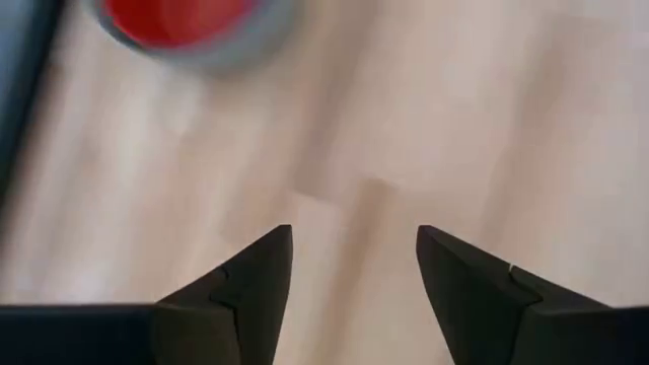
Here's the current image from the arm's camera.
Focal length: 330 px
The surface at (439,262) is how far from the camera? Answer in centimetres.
Approximately 9.0 cm.
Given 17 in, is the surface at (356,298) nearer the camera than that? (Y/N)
Y.
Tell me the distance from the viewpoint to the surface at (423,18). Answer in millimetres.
About 228 mm.
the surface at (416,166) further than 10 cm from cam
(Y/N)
Y.
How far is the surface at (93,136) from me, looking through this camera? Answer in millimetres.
277 mm from the camera.
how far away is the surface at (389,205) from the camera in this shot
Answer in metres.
The surface at (389,205) sits about 0.225 m away.
